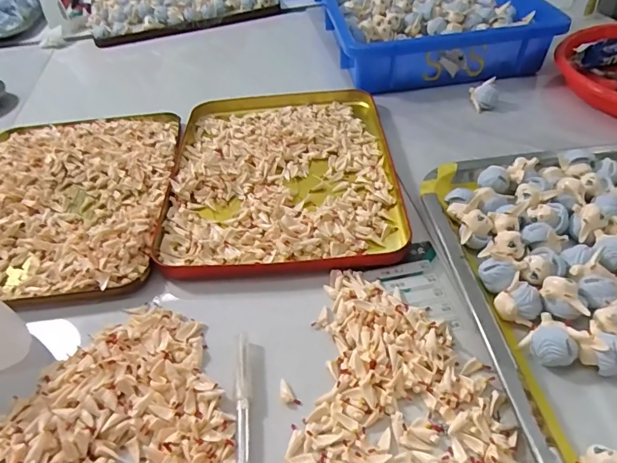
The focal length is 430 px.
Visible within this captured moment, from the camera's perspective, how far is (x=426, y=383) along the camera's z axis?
254 millimetres

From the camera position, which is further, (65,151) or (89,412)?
(65,151)

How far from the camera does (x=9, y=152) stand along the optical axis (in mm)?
435

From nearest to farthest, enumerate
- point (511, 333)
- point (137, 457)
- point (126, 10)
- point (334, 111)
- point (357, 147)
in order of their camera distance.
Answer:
point (137, 457) → point (511, 333) → point (357, 147) → point (334, 111) → point (126, 10)

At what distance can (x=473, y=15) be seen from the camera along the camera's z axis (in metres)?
0.526

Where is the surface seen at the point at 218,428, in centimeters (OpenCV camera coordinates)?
(-5.0, 11.0, 24.4)

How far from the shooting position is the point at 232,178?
395 millimetres

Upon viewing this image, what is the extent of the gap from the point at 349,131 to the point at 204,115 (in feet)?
0.546

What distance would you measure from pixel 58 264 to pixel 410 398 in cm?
27.5

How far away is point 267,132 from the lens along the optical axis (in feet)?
1.460

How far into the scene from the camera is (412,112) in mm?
476

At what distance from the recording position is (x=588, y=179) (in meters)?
0.337

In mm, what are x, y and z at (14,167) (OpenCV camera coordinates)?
(-280, -61, 415)

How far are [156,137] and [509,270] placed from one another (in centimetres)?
35.0

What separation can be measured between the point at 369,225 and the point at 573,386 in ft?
0.564

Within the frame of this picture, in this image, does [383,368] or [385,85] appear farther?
[385,85]

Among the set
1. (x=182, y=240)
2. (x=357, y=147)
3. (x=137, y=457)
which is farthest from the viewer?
(x=357, y=147)

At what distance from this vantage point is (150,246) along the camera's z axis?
33.9 cm

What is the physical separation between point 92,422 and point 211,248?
14.1cm

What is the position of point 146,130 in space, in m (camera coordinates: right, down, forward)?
(-0.168, -0.104, 0.449)

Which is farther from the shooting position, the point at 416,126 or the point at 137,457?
the point at 416,126

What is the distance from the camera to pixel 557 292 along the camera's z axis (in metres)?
0.264

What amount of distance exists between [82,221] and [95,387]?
170 mm
